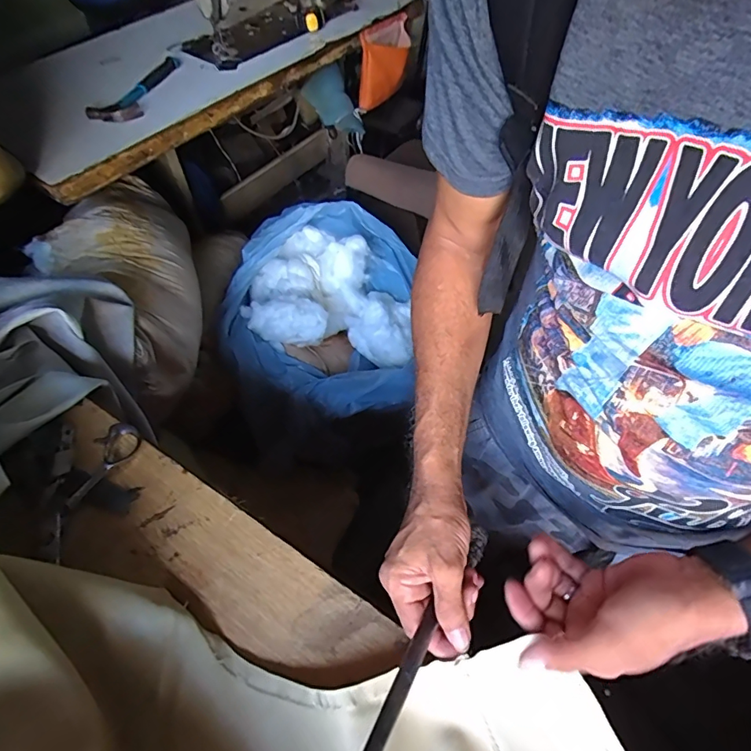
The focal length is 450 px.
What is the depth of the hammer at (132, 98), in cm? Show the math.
Opposite edges: (88, 118), (180, 60)
Actual size across the line of sight ~ 24.3 cm
Size in the image = sqrt((180 - 88)**2 + (118 - 60)**2) = 109 px
Distance from the camera = focal length * actual size / size in the image = 450 * 24.3 / 109 = 100.3 cm
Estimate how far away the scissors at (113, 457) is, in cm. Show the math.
Opposite edges: (132, 426), (46, 550)
Actual size across the line of sight ~ 15.3 cm
Size in the image = sqrt((132 - 46)**2 + (550 - 426)**2) = 151 px
Distance from the camera = focal length * actual size / size in the image = 450 * 15.3 / 151 = 45.6 cm
